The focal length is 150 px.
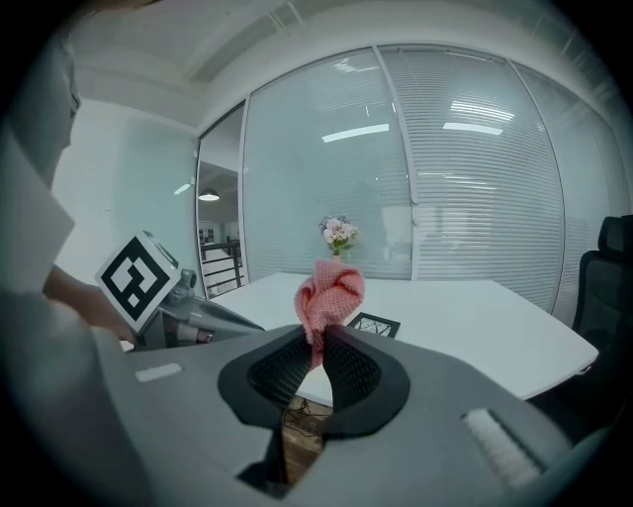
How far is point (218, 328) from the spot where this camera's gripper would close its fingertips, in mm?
98

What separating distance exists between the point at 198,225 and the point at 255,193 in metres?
1.063

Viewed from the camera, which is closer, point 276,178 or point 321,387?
point 321,387

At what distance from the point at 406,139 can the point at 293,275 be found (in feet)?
2.969

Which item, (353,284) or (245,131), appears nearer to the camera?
(353,284)

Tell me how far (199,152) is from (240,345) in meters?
2.267

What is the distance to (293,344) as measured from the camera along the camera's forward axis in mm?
80

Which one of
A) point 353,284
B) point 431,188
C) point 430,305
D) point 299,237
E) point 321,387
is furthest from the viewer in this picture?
point 299,237

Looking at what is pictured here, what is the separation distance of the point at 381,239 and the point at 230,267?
209.0 centimetres

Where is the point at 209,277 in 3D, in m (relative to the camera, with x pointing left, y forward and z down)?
(1.440, 1.705, 0.363)

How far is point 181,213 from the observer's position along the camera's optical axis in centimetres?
125.9

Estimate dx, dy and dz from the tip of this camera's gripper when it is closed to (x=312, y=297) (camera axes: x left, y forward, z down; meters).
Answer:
(-0.002, 0.004, -0.017)

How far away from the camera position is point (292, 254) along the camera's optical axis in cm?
88.6

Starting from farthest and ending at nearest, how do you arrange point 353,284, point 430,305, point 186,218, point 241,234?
point 186,218 → point 241,234 → point 430,305 → point 353,284

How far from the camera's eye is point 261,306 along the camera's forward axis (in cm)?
47.1

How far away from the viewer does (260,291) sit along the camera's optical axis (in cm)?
60.2

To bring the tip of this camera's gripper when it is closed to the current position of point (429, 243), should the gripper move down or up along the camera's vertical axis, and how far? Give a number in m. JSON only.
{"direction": "up", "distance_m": 0.085}

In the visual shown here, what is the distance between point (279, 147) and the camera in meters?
0.831

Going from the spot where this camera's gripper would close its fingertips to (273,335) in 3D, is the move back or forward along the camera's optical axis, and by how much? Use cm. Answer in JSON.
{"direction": "back", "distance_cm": 2.5}

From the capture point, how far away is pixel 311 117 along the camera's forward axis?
0.720 m

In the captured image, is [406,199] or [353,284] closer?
[353,284]

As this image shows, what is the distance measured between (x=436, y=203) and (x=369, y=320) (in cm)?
57.8

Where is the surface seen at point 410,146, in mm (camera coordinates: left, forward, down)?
(-428, 539, -480)

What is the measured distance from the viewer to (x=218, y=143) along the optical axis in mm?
1245

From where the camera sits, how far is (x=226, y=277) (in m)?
1.991

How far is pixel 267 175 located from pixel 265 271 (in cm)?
64.7

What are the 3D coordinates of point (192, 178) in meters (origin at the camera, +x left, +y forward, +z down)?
(1.452, 1.324, -0.828)
